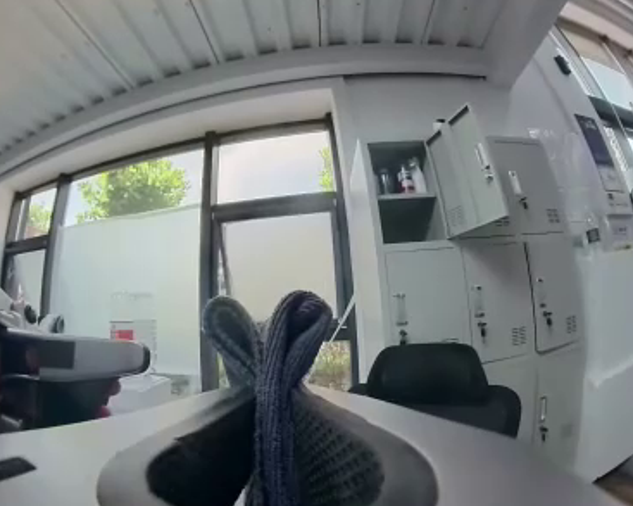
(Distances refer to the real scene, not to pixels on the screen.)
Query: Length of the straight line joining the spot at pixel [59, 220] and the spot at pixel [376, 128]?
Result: 9.6 feet
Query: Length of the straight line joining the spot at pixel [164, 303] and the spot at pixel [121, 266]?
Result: 1.7 feet
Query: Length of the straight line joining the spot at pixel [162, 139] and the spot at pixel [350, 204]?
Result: 5.4 feet
